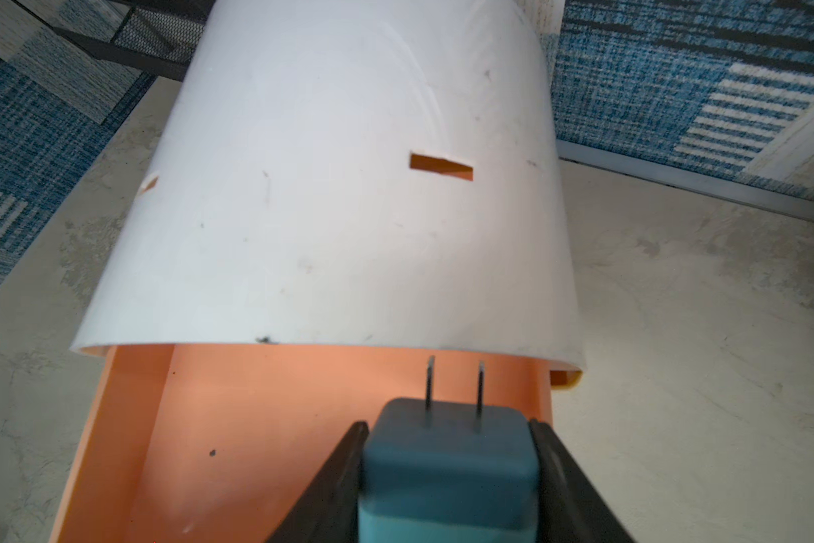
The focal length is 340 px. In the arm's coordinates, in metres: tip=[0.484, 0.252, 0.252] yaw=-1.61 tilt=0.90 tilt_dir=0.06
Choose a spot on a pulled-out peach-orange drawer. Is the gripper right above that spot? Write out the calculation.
Pulled-out peach-orange drawer: at (215, 426)
Going straight down, the gripper lands at: (453, 444)
Gap right in the picture ≈ -0.124 m
Gap up in the picture ≈ 0.001 m
Picture right, in the arm's axes = (cos(yaw), sin(yaw)) = (cos(-1.61), sin(-1.61)) = (-0.039, -0.999)
Picture up, in the arm's axes = (-sin(yaw), cos(yaw)) = (0.999, -0.039)
Move = gap right × picture right + gap up × picture up = -0.124 × (-0.039, -0.999) + 0.001 × (0.999, -0.039) = (0.006, 0.124) m
New position = tip + move = (0.484, 0.252) + (0.006, 0.124) = (0.490, 0.376) m
Distance to move = √(0.006² + 0.124²) = 0.124 m
Lined up (within 0.02 m)? 0.124 ≥ 0.02, so no
